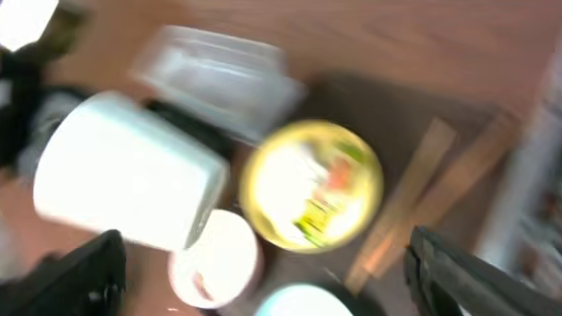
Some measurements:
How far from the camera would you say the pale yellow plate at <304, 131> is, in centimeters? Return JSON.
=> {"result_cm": 49.3}
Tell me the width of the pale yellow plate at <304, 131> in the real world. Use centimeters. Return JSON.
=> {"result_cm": 18.4}
